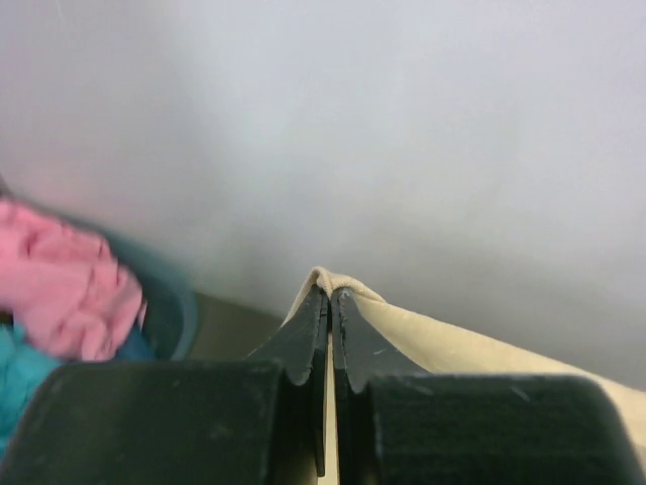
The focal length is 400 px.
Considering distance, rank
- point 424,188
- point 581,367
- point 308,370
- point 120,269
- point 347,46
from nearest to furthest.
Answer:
point 308,370 → point 347,46 → point 424,188 → point 120,269 → point 581,367

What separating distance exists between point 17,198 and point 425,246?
0.43 meters

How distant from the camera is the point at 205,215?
0.38 metres

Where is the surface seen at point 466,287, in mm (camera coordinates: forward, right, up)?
(386, 136, -43)

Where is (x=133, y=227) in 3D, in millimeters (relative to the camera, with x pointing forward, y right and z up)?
(424, -210, 17)

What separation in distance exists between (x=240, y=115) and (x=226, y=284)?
0.26 meters

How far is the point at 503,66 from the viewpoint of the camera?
8.27 inches

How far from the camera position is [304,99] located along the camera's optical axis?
25.3 centimetres

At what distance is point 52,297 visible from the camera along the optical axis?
0.38 metres

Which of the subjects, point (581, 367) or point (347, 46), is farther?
point (581, 367)

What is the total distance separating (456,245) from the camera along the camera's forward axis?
0.34 m

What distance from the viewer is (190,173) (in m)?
0.33

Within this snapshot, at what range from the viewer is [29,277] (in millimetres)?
375

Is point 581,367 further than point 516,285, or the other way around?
point 581,367

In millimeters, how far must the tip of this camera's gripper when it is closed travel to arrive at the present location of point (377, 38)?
146

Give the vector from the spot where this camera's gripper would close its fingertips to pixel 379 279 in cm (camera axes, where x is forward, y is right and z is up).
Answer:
(25.8, 5.1, -1.8)

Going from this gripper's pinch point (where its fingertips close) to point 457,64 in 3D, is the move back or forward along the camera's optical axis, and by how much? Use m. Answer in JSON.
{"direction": "forward", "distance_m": 0.065}

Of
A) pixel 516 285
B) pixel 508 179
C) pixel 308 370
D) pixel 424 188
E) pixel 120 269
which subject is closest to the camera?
pixel 308 370

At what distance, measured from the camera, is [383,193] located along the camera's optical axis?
30.6 centimetres

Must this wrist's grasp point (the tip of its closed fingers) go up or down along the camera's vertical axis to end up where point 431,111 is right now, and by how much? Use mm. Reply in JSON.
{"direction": "up", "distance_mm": 100}

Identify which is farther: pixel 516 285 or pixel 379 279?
pixel 379 279

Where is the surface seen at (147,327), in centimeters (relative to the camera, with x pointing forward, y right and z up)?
(45.5, -20.9, -9.8)

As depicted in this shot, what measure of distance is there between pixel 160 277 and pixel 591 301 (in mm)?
441

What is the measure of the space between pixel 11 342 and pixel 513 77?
423mm

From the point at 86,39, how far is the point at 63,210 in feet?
0.80

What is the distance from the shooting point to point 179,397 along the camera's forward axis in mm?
32

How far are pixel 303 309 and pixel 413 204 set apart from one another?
0.21 meters
